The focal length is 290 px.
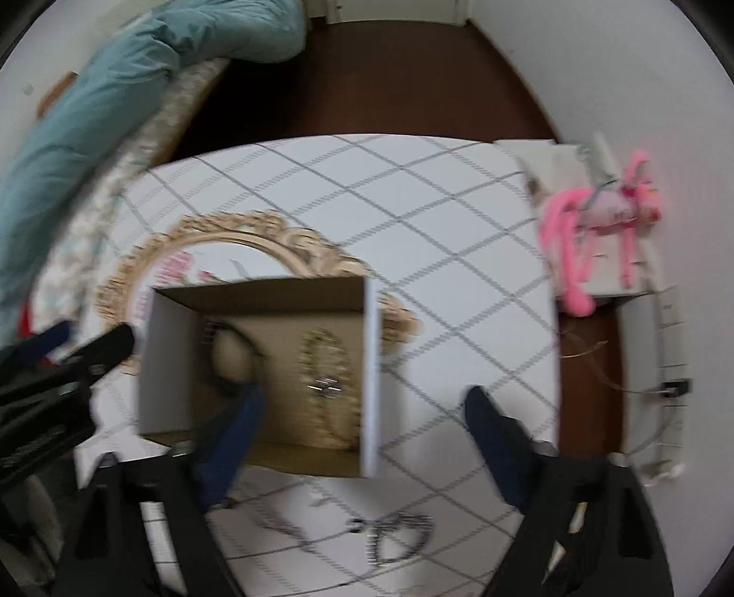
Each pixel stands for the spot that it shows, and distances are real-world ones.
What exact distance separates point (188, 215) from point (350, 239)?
0.202m

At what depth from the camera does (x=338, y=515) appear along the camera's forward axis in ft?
0.625

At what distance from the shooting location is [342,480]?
0.657 feet

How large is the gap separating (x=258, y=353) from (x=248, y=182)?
0.636ft

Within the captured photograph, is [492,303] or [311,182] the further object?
[311,182]

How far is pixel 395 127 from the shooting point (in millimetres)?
905

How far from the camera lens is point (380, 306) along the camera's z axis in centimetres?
24.1

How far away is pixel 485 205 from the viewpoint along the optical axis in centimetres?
26.6

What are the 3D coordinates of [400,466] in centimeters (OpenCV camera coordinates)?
(2.7, 13.2, 20.2)

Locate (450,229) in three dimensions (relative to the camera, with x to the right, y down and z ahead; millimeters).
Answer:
(78, -65, 260)

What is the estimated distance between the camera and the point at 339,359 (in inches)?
8.80

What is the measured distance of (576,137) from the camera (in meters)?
0.656

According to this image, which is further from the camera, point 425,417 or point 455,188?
point 455,188

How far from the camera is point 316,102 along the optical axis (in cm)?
97.7

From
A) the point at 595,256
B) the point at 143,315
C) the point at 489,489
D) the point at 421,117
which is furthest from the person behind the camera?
the point at 421,117

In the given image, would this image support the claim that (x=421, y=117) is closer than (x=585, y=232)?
No

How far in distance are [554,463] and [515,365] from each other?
17.1 cm

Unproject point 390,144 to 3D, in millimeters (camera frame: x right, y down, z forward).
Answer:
(27, -174, 297)

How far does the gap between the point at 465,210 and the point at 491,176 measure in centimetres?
6.2

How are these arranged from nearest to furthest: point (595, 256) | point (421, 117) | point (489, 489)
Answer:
point (489, 489) → point (595, 256) → point (421, 117)

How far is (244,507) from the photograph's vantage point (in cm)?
19.3

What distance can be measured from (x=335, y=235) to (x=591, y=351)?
0.765m

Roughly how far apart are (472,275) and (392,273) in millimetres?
71
